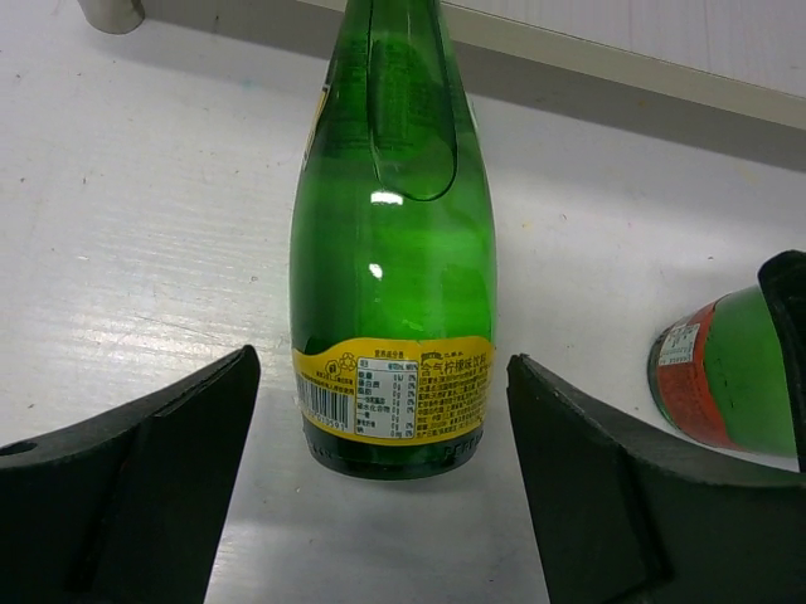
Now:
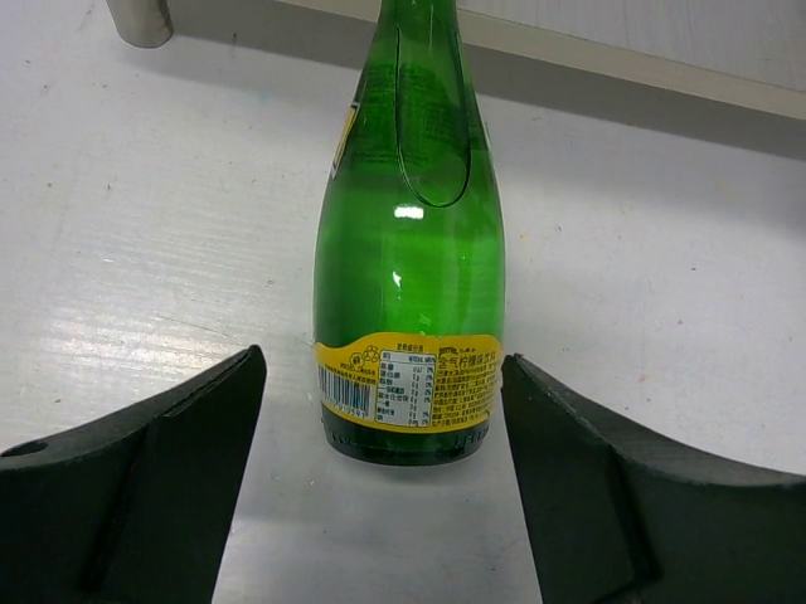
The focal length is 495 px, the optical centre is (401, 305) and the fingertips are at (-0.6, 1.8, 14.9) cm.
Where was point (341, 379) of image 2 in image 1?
[318, 388]
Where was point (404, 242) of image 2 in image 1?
[383, 239]
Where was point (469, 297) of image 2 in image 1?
[454, 298]
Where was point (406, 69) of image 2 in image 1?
[382, 45]
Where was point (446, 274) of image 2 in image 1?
[429, 274]
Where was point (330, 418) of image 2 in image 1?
[310, 428]
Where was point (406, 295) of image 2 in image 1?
[385, 296]
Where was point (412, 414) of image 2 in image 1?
[394, 426]
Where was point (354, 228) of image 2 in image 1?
[328, 223]
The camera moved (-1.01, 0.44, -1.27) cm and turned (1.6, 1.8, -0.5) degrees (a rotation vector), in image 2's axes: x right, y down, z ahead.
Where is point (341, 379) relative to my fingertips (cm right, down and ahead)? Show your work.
Same point in image 1: (318, 388)
Lens distortion: small
Without the rotation = (318, 388) rotated by (-1.6, -1.8, 0.5) degrees = (301, 402)
Disparity in x = 301 - 341 = -40 px
Pixels from centre = 301 - 401 = -100 px
Depth = (focal length * move right - pixels from centre * move ahead) / disparity = (495 * (-1.01) - (-100) * (-1.27)) / (-40) = (-499.95 - 127) / (-40) = -626.95 / (-40) = 15.7 cm
Right of the camera = (x - centre x) * depth / focal length = (341 - 401) * 15.7 / 495 = -1.9 cm
Down from the camera = (y - centre y) * depth / focal length = (379 - 305) * 15.7 / 495 = 2.3 cm
From the fingertips = (right, down, depth) - fingertips = (-1.9, 2.3, 15.7) - (-0.6, 1.8, 14.9) = (-1.3, 0.5, 0.8) cm
Would closing now pinch that exact spot? yes
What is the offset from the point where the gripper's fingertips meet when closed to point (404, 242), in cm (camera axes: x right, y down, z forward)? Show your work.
Same point in image 1: (383, 239)
Lens distortion: small
Without the rotation = (383, 239) rotated by (-1.6, -1.8, 0.5) degrees = (368, 253)
Disparity in x = 368 - 404 = -36 px
Pixels from centre = 368 - 401 = -33 px
Depth = (focal length * move right - pixels from centre * move ahead) / disparity = (495 * (-1.01) - (-33) * (-1.27)) / (-36) = (-499.95 - 41.91) / (-36) = -541.86 / (-36) = 15.1 cm
Right of the camera = (x - centre x) * depth / focal length = (404 - 401) * 15.1 / 495 = 0.1 cm
Down from the camera = (y - centre y) * depth / focal length = (242 - 305) * 15.1 / 495 = -1.9 cm
From the fingertips = (right, down, depth) - fingertips = (0.1, -1.9, 15.1) - (-0.6, 1.8, 14.9) = (0.7, -3.7, 0.2) cm
Would closing now pinch that exact spot? no
